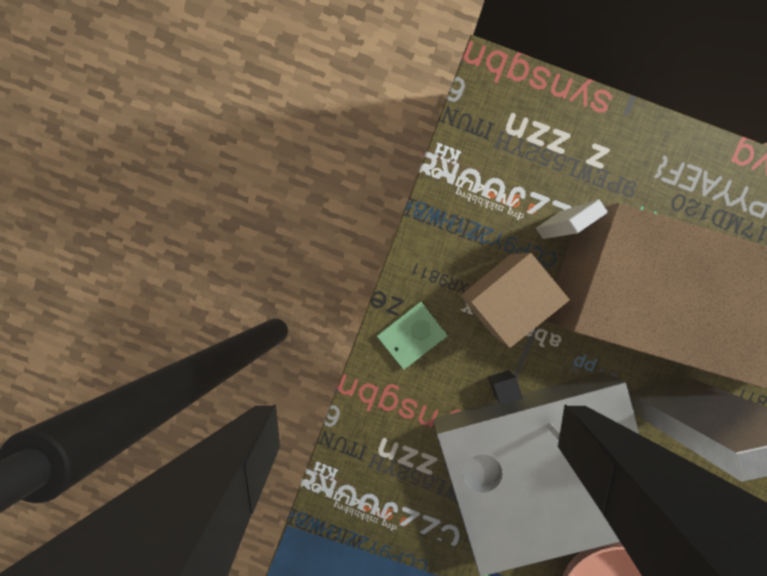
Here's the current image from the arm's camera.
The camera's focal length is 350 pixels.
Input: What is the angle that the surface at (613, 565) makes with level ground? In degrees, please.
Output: about 0°
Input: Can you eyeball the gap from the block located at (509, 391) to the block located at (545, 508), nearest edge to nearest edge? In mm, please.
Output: about 6 mm
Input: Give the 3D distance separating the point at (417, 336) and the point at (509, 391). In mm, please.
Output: about 115 mm
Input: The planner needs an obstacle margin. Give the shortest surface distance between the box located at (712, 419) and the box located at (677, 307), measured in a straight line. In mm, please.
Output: about 15 mm
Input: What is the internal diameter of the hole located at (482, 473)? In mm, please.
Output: about 42 mm
